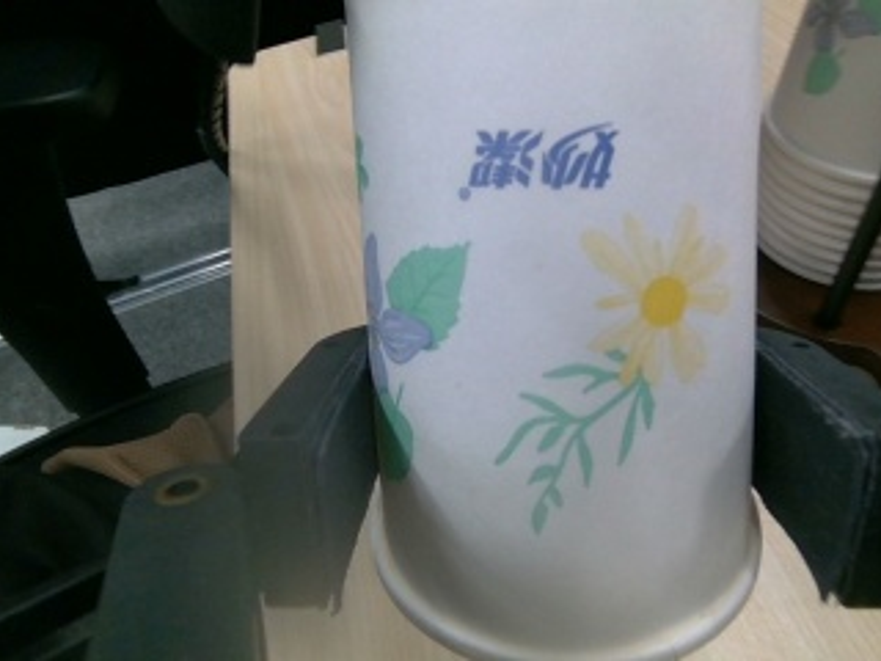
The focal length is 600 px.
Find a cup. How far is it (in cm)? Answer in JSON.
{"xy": [560, 342], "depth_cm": 5.8}
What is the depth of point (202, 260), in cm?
130.8
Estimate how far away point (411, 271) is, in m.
0.062
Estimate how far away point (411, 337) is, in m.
0.064
